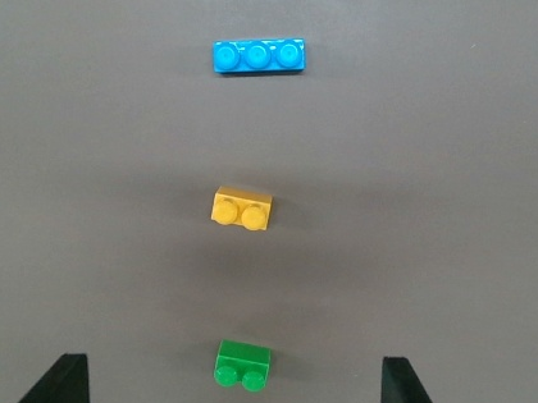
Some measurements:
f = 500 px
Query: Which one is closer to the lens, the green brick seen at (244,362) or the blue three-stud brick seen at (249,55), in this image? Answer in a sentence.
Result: The closer one is the blue three-stud brick.
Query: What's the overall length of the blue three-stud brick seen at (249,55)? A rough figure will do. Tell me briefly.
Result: Looks like 91 millimeters.
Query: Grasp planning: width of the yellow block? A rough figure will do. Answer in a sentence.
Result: It's about 39 millimeters across.
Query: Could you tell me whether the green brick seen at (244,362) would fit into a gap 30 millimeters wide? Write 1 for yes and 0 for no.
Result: 0
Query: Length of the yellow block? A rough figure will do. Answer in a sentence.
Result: I make the yellow block about 61 millimeters.
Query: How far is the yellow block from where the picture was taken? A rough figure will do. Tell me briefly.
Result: 543 millimeters or so.
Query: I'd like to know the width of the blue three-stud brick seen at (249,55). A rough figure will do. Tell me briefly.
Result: 31 millimeters, roughly.
